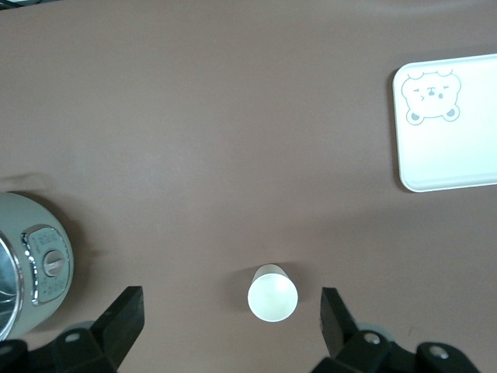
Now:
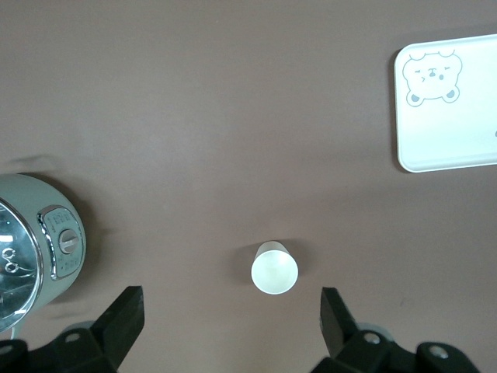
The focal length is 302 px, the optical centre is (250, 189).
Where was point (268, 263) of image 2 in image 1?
[266, 287]
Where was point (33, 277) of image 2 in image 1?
[13, 303]
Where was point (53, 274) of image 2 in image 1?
[35, 299]
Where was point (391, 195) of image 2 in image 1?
[394, 216]
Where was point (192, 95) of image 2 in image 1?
[188, 113]
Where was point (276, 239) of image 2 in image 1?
[275, 262]
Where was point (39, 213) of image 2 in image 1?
[23, 232]
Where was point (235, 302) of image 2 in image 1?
[231, 330]
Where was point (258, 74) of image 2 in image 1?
[255, 93]
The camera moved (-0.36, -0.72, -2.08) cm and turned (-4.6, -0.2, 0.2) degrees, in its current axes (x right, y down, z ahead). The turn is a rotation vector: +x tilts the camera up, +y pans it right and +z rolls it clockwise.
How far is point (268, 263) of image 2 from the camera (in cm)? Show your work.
In image 1: (266, 287)
Lens distortion: small
Without the rotation = (266, 287) rotated by (4.6, 0.2, -0.2) degrees = (267, 261)
Parallax in y = 261 - 263 = -2 px, too small to triangulate
Depth: about 48.3 cm
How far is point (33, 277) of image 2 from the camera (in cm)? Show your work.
In image 1: (13, 303)
Lens distortion: small
Without the rotation = (13, 303) rotated by (4.6, 0.2, -0.2) degrees = (21, 277)
Parallax in x = 21 - 33 = -12 px
Pixels from centre = 21 - 250 = -229 px
Depth = (focal length * move right - pixels from centre * move ahead) / parallax = (302 * (-0.36) - (-229) * (-2.08)) / (-12) = (-108.72 - 476.32) / (-12) = -585.04 / (-12) = 48.8 cm
